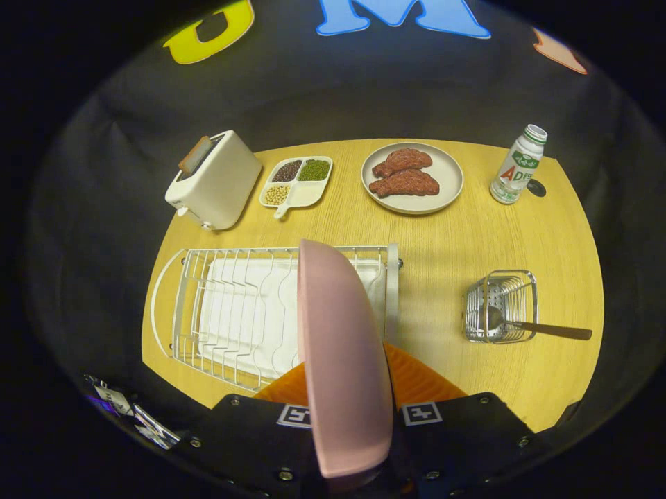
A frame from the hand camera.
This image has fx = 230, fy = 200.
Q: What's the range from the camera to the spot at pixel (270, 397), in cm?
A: 7.7
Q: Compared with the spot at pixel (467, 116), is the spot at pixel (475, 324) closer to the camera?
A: Yes.
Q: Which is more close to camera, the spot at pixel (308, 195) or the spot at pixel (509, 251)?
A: spot at pixel (509, 251)
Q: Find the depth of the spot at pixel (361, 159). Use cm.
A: 48.4
